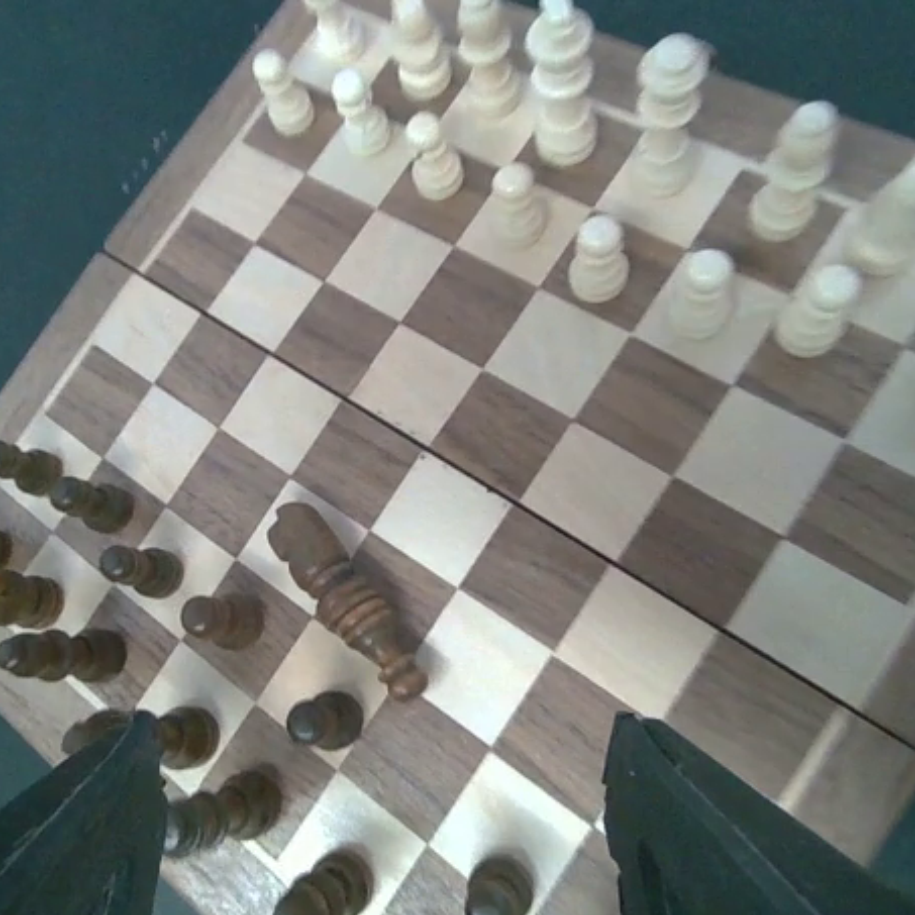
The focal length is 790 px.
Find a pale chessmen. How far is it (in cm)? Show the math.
Position in the image: (798, 166)
Opposite edges: (769, 161), (823, 182)
Apparent span = sqrt((823 - 769)**2 + (182 - 161)**2) = 58 px
True span ~ 1.4 cm
Depth = focal length * true span / apparent span = 790 * 1.4 / 58 = 19.1 cm
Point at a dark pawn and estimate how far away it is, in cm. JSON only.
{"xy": [332, 893], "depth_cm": 18.4}
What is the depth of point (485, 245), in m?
0.242
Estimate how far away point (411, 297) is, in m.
0.244
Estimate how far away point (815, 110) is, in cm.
18.1
